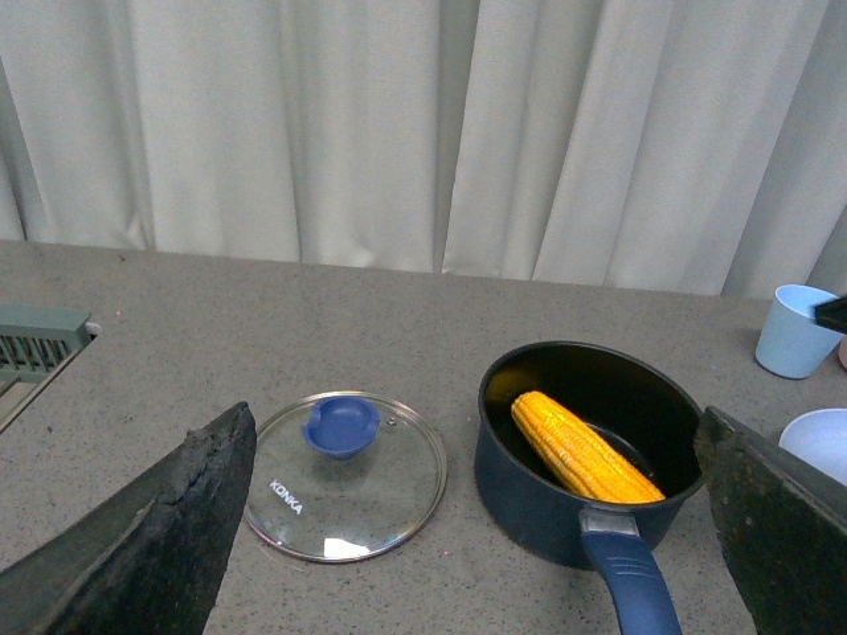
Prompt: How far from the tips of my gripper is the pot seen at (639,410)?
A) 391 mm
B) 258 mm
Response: A) 391 mm

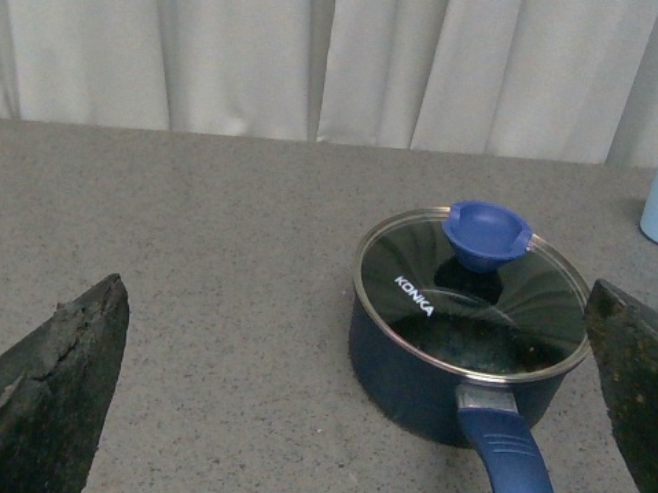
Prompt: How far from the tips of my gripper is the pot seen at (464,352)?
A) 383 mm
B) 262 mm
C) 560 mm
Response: B) 262 mm

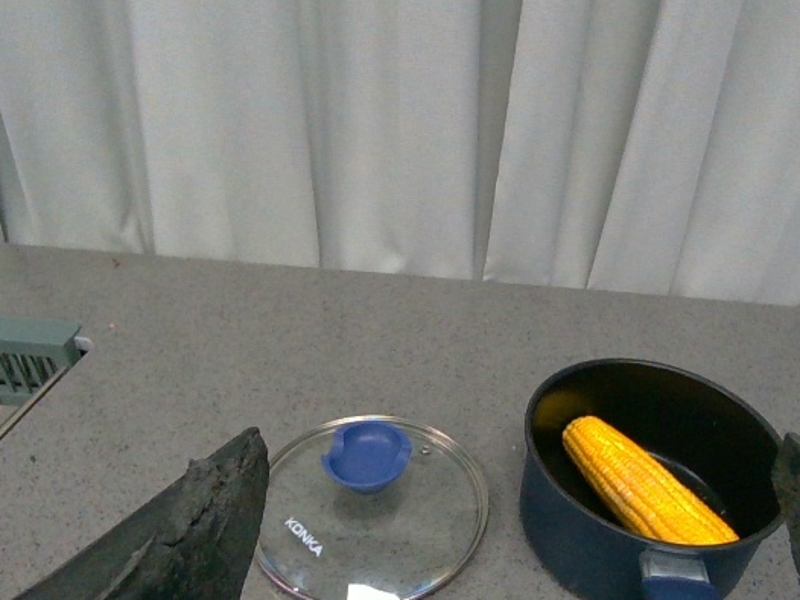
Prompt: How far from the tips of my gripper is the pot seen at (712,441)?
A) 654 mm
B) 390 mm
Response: B) 390 mm

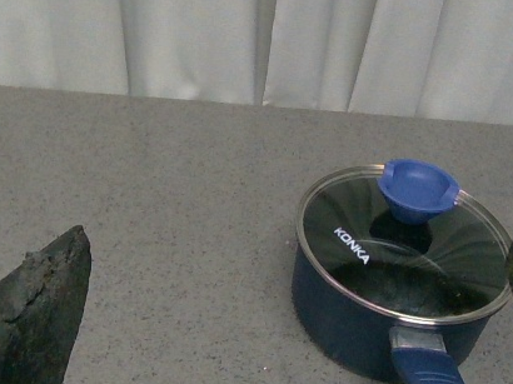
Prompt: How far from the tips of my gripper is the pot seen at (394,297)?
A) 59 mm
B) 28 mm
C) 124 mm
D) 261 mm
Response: D) 261 mm

